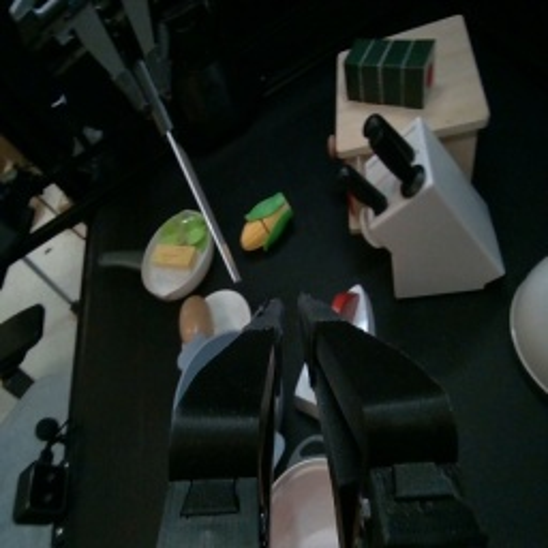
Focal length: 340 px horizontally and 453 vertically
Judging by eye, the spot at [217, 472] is 2.8 inches from the camera.
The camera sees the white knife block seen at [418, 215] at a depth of 11.5 inches.
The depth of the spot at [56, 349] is 67.8 inches.
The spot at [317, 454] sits 11.4 inches from the camera.
